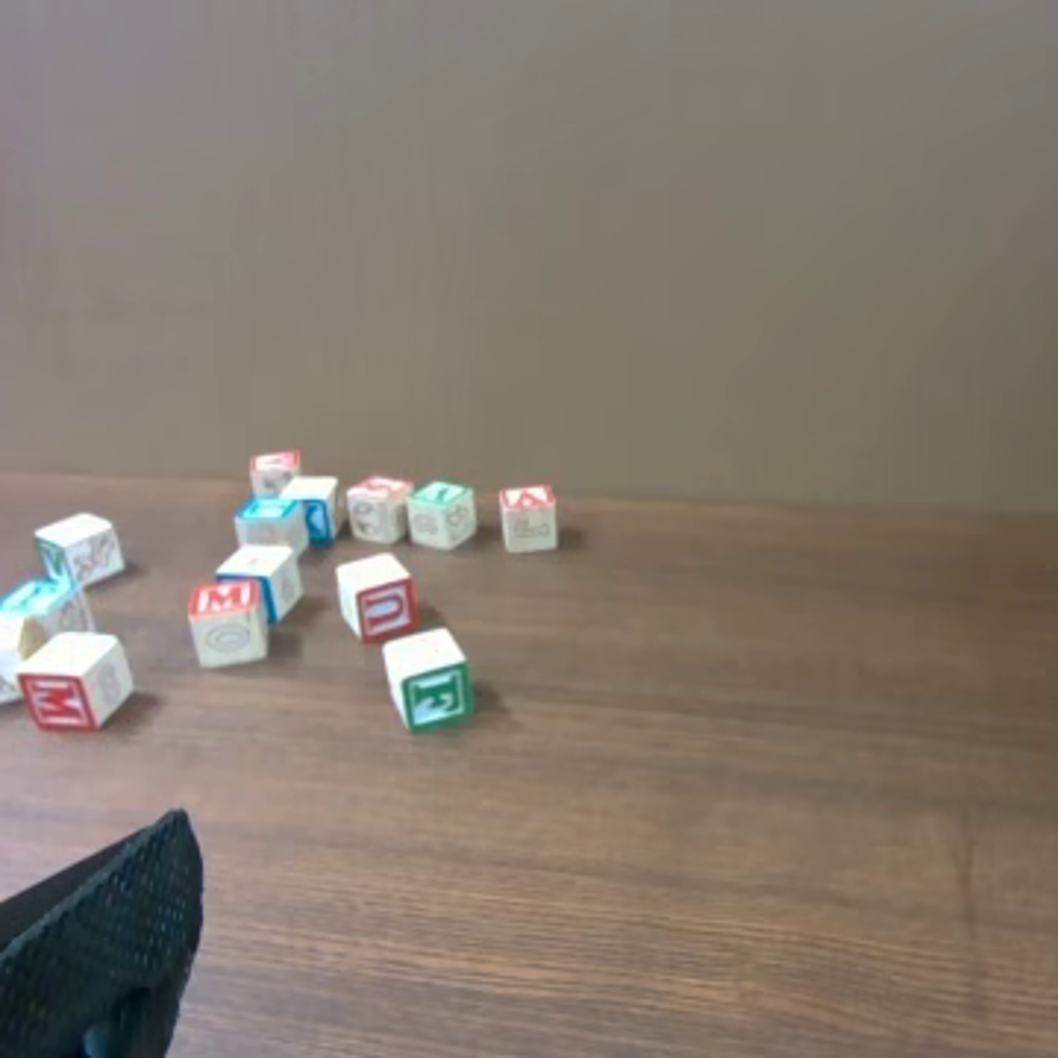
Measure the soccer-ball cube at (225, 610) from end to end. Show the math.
Actual span ~ 4.0 cm
Opposite edges: (221, 582), (235, 663)
Apparent span = sqrt((235 - 221)**2 + (663 - 582)**2) = 82 px
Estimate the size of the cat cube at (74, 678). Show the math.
Actual span ~ 4.2 cm
Opposite edges: (74, 633), (74, 727)
Apparent span = 727 - 633 = 94 px
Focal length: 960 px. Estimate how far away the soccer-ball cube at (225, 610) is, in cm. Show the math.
Distance from the camera = focal length * actual span / apparent span = 960 * 4.0 / 82 = 46.8 cm
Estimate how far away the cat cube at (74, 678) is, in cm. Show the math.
Distance from the camera = focal length * actual span / apparent span = 960 * 4.2 / 94 = 42.9 cm
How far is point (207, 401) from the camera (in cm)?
65.2
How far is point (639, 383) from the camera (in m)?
0.611
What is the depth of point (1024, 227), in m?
0.542
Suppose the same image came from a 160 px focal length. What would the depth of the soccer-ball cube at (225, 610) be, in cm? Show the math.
Distance from the camera = focal length * actual span / apparent span = 160 * 4.0 / 82 = 7.8 cm
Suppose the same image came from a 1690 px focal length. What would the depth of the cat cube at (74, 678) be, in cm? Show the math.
Distance from the camera = focal length * actual span / apparent span = 1690 * 4.2 / 94 = 75.5 cm
